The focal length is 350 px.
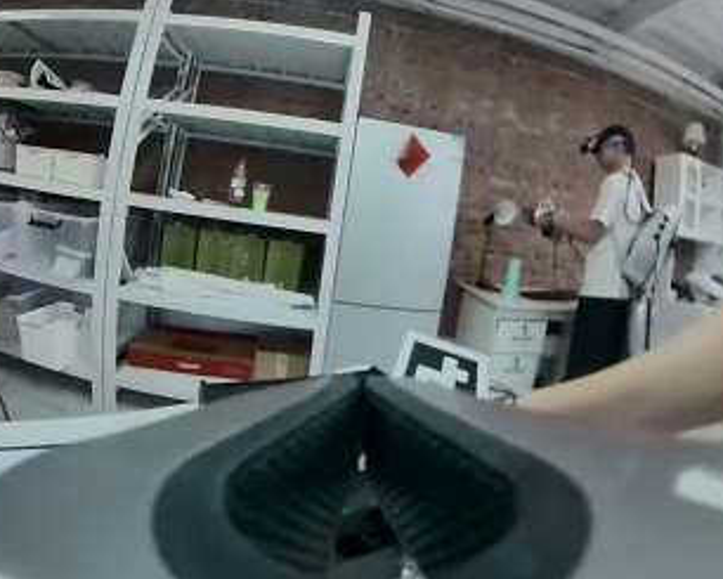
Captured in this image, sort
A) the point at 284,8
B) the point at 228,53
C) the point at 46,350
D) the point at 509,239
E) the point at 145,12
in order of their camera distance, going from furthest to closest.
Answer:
the point at 509,239 → the point at 284,8 → the point at 228,53 → the point at 46,350 → the point at 145,12

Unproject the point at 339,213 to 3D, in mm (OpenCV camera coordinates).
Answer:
(-95, -317, 1482)

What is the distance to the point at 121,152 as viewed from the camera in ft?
4.25

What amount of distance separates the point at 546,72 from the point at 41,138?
3.63m

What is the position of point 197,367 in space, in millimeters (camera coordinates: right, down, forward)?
(-805, 412, 1713)

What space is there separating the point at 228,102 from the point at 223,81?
0.473ft

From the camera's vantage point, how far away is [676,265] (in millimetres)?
2514

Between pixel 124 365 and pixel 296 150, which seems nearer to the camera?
pixel 124 365

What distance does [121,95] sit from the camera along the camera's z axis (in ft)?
4.03

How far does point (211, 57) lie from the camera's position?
166.7 centimetres

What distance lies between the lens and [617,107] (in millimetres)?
2312

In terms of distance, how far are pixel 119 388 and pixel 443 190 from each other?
1895 mm

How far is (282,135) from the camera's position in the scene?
1601mm

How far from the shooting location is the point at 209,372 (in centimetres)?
172.5

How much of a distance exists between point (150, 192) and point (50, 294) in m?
0.82

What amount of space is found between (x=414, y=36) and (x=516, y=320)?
1.91 metres

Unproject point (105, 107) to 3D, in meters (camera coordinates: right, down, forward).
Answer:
(-1.215, -0.794, 1.291)

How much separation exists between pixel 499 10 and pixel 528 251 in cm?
165.3

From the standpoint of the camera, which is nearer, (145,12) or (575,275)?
(145,12)

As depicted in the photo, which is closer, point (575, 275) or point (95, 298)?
point (95, 298)

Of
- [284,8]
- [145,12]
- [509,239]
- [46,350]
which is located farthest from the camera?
[509,239]

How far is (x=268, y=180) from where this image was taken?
6.564 ft

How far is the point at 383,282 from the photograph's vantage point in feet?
5.43
